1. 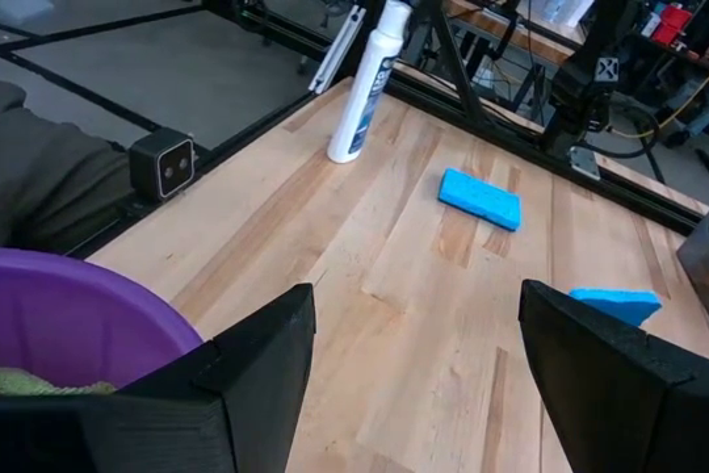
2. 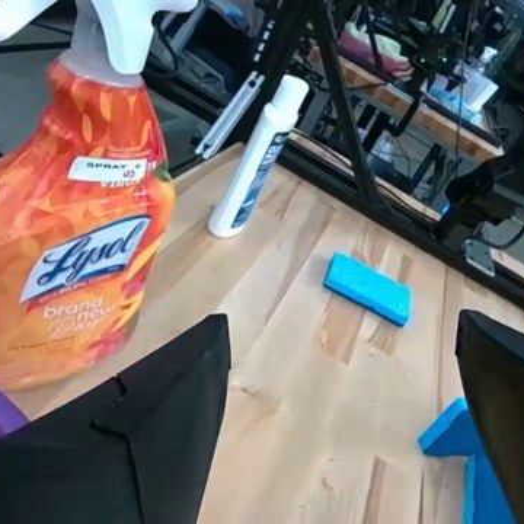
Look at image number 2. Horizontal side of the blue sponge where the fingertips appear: left
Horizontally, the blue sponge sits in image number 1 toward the right.
